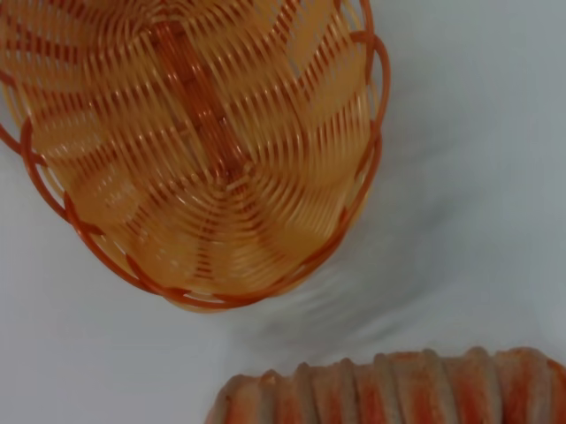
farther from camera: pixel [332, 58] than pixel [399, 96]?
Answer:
nope
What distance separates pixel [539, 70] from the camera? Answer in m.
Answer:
0.223 metres
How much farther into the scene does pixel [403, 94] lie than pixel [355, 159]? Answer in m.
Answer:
0.045 metres
